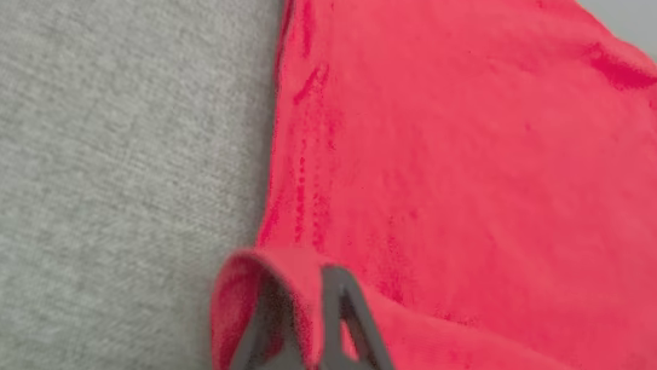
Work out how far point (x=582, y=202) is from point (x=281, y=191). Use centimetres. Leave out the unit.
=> 13.0
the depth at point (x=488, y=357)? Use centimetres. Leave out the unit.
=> 13.8
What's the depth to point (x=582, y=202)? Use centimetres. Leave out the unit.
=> 21.1
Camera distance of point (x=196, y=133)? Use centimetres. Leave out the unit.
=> 12.8
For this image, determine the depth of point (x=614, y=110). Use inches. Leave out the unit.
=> 10.3
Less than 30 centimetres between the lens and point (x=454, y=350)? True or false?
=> True
